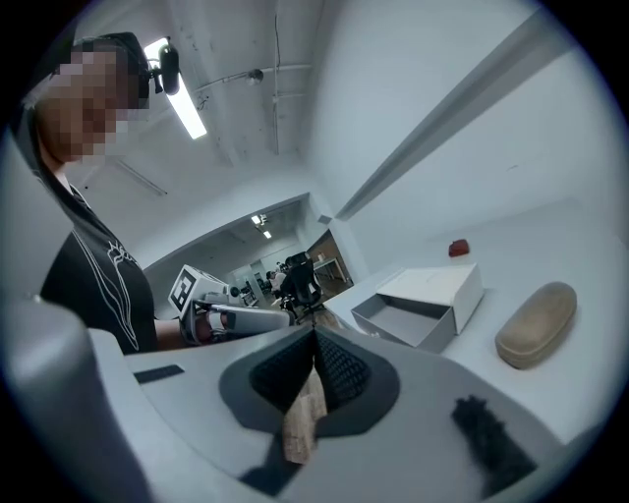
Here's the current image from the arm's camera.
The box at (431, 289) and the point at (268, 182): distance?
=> 2.7 meters
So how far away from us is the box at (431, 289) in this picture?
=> 0.3 meters
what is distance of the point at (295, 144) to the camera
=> 2.4 meters
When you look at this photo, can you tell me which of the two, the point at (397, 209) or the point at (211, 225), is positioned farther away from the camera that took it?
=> the point at (211, 225)
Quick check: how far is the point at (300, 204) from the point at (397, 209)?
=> 3.6 meters
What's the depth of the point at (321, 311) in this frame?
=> 2.4 meters
